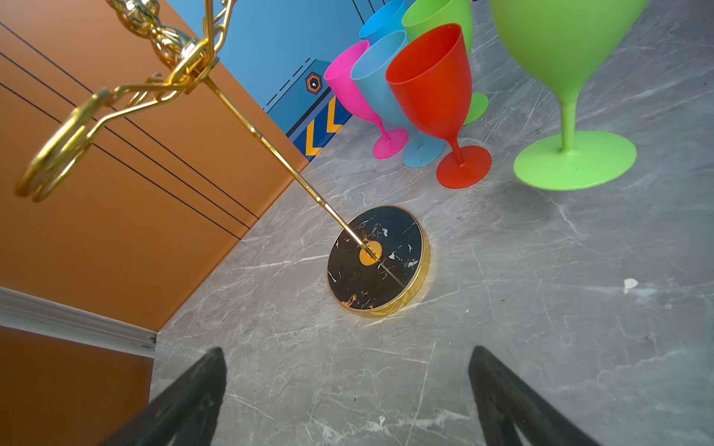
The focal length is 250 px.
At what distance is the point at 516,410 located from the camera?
0.234 feet

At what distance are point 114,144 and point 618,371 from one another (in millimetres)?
764

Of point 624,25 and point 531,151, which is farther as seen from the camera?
point 531,151

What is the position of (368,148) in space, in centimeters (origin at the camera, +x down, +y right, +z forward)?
(-13.9, 4.3, 53.1)

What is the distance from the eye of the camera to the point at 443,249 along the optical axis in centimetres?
31.6

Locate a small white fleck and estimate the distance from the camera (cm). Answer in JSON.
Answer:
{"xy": [629, 284], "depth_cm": 20.7}

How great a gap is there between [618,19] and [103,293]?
0.879 m

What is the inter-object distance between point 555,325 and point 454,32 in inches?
10.98

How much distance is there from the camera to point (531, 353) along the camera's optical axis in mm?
219

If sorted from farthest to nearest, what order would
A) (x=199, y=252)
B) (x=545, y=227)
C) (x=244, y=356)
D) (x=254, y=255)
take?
(x=199, y=252) > (x=254, y=255) > (x=244, y=356) > (x=545, y=227)

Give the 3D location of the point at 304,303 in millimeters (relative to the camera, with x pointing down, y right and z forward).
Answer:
(127, -70, 401)

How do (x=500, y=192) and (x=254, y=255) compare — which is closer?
(x=500, y=192)

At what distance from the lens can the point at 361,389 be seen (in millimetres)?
283

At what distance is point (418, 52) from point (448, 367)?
32.6cm

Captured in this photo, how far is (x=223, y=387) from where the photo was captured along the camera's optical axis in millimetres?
93

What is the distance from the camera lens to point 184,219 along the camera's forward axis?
1.976ft

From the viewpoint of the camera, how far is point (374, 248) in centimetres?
35.3

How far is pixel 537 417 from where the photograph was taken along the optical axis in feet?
0.211
